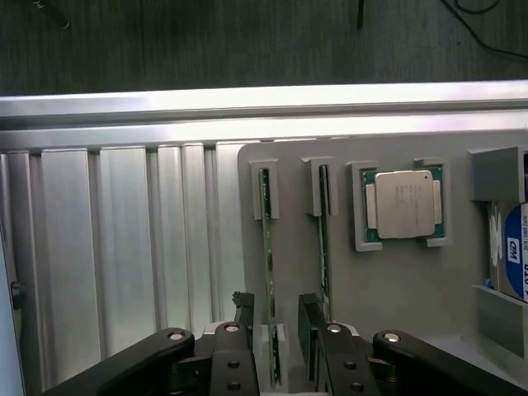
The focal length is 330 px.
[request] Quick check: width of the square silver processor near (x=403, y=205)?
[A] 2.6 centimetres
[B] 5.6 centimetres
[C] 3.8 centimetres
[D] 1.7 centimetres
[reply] C
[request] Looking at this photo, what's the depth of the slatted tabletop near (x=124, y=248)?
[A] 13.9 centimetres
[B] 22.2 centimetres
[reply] B
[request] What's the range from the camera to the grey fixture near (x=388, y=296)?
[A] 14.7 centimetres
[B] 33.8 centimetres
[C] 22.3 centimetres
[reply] C
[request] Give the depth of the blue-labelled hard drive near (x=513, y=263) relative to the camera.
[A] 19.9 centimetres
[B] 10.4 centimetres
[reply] A
